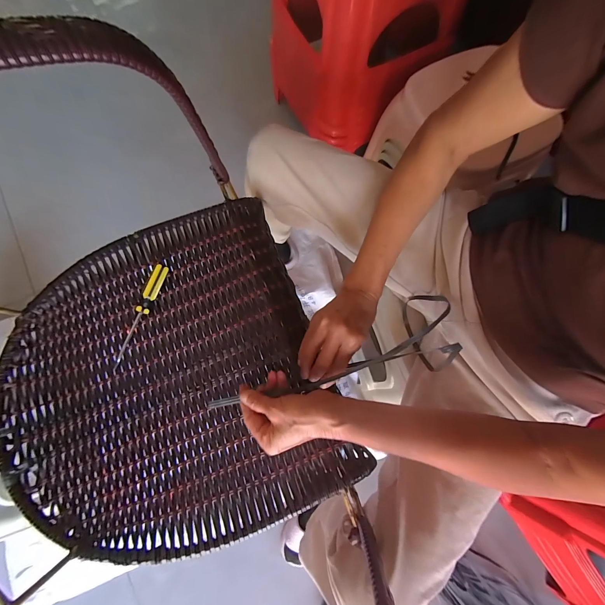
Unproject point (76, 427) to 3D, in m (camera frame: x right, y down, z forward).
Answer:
(-0.279, 0.154, 0.362)

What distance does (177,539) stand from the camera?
1.096 feet

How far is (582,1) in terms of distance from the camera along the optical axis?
0.18 metres

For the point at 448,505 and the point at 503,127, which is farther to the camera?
the point at 448,505

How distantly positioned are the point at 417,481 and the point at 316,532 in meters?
0.25

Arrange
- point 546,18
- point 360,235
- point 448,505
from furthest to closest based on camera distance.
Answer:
1. point 360,235
2. point 448,505
3. point 546,18

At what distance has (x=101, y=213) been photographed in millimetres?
1056

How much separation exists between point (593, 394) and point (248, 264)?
0.44 meters

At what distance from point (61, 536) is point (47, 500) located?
0.141 ft

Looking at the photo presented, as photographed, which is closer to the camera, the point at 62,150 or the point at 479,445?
the point at 479,445

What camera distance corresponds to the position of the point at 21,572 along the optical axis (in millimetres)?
689

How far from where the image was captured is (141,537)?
331 mm

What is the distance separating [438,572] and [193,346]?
1.239 ft

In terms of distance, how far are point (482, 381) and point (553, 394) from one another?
7.3 cm

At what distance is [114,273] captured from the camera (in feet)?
1.31

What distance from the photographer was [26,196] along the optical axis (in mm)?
913

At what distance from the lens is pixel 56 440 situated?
14.03 inches

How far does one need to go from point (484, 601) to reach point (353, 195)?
35.66 inches

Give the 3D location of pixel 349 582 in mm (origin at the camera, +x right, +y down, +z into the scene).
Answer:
(53, 315, 329)

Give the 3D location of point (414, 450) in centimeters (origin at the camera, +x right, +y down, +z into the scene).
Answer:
(10.7, 14.2, 28.1)

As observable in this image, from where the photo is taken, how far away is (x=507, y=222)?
0.33 m

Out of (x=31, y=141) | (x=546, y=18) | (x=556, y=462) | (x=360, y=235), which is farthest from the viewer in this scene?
(x=31, y=141)

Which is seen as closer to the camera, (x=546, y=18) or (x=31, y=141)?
(x=546, y=18)
